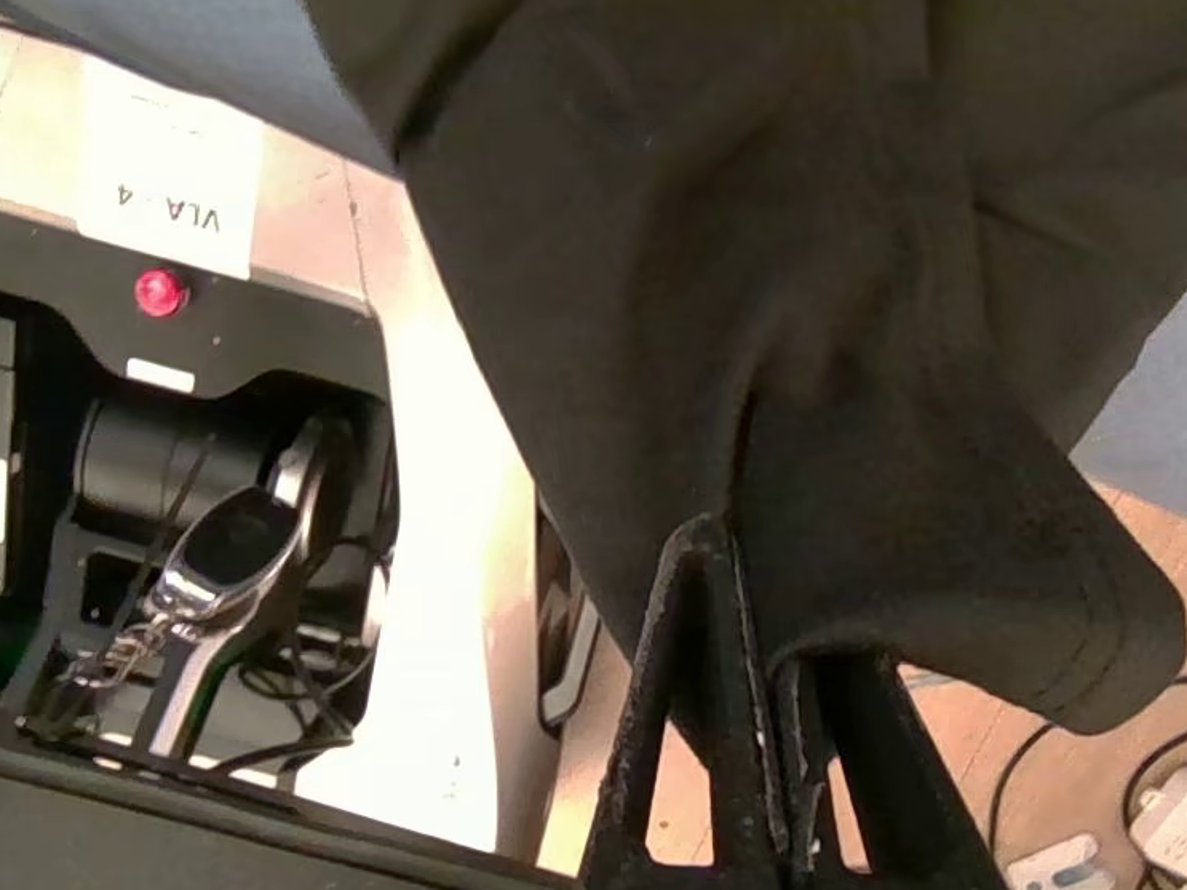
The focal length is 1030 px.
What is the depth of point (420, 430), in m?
0.588
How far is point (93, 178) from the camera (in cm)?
56.0
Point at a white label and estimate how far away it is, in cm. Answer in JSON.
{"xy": [168, 146], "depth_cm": 56.5}
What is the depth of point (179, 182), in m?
0.563
